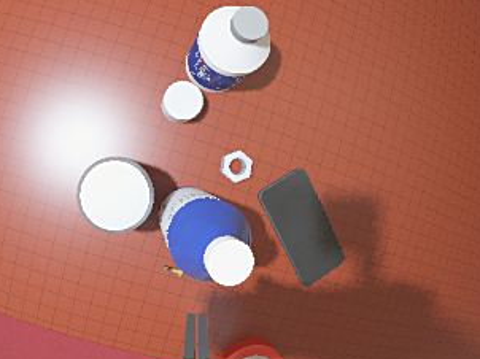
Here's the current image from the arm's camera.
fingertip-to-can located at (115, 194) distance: 174 millimetres
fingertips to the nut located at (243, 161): right 54 millimetres, up 95 millimetres, forward 275 millimetres
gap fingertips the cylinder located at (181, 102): 278 millimetres
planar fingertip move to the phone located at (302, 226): right 132 millimetres, up 16 millimetres
